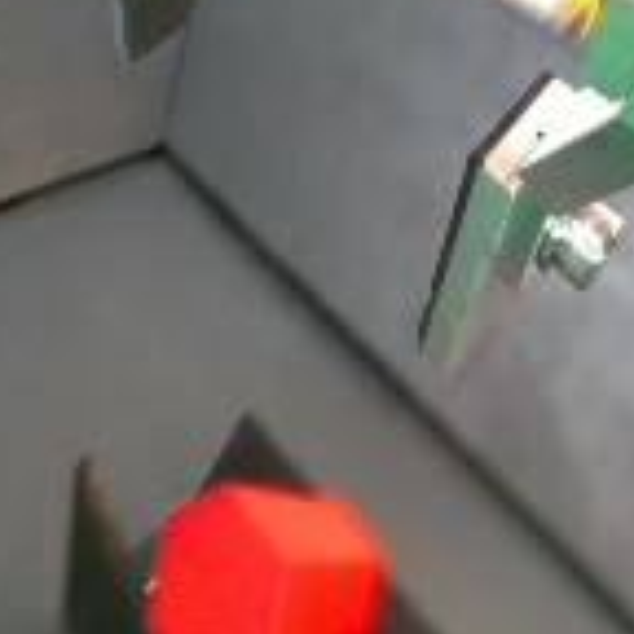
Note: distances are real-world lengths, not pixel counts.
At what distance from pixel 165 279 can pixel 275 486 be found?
156 millimetres

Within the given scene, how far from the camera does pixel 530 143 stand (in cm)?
11.2

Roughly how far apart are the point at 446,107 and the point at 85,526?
0.321m

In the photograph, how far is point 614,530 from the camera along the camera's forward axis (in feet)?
1.263

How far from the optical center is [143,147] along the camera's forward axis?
1.634 feet

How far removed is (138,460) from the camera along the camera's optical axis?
342mm

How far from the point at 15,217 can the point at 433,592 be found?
0.300 m

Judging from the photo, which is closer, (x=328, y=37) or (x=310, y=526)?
(x=310, y=526)

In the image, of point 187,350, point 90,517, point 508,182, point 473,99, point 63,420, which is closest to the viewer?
point 508,182

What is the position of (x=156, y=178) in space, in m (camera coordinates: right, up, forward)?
(-0.119, 0.077, 0.498)

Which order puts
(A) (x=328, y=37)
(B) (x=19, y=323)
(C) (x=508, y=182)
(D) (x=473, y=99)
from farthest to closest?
(A) (x=328, y=37) → (D) (x=473, y=99) → (B) (x=19, y=323) → (C) (x=508, y=182)

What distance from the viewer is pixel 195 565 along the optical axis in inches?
8.54

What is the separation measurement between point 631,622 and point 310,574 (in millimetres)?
231

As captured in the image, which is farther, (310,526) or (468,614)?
(468,614)

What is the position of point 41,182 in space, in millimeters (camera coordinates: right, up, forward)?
(-181, 66, 436)

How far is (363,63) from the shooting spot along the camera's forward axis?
1.591 ft

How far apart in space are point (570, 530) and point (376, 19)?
0.281m

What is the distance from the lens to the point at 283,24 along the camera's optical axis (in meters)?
0.509

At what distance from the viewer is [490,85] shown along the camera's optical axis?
46.0 centimetres

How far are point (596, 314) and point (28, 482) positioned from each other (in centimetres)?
31.6

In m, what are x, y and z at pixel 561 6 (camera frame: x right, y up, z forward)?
(0.174, 0.167, 0.509)

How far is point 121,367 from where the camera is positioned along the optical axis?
0.375m

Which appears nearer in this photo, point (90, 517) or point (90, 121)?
point (90, 517)
